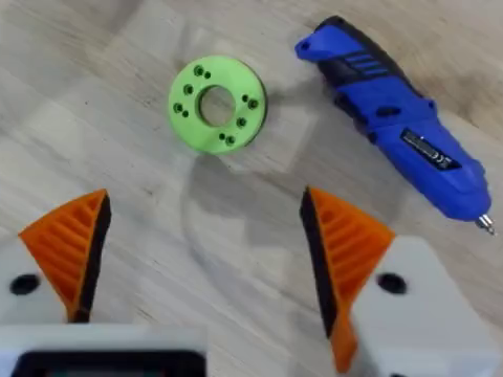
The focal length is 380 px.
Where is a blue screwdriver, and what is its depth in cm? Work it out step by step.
Pixel: (395, 118)
Edges: (315, 29), (488, 214)
Span in the image = sqrt((488 - 315)**2 + (214 - 29)**2) = 253 px
True span ~ 20.4 cm
Depth = focal length * true span / span in the image = 380 * 20.4 / 253 = 30.6 cm
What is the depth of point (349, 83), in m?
0.311
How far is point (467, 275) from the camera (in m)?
0.354
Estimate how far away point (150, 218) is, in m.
0.406
